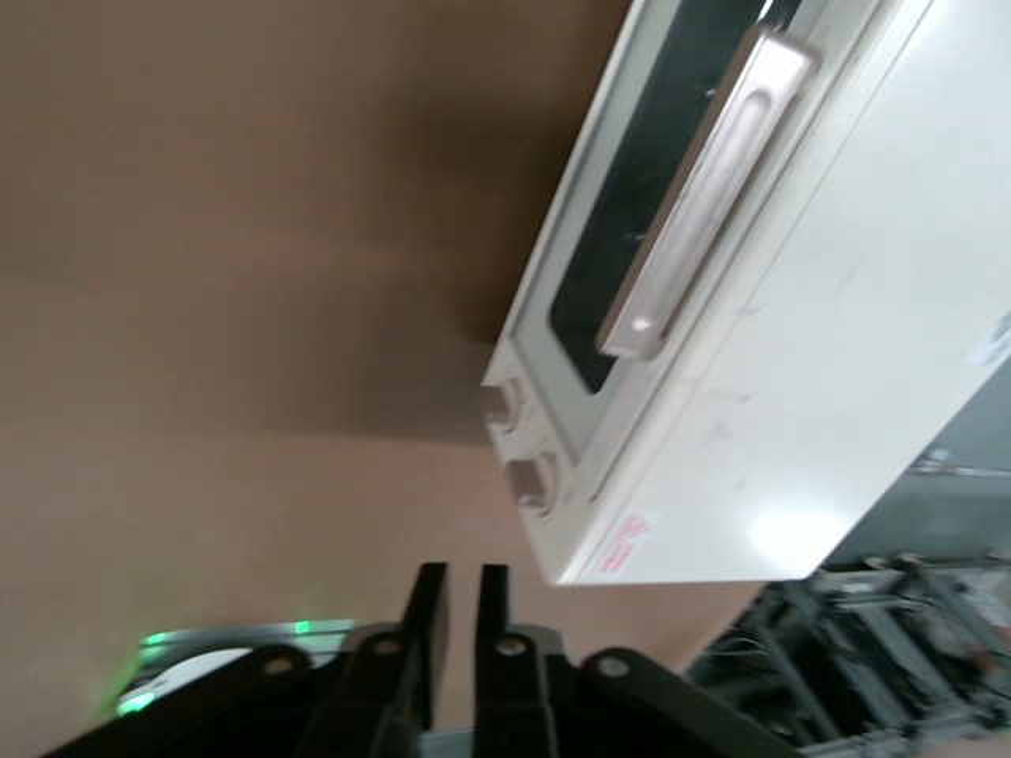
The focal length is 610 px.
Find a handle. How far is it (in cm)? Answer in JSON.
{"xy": [770, 67], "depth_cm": 20.7}
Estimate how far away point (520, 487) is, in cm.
35.0
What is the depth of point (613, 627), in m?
0.82
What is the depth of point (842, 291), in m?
0.26
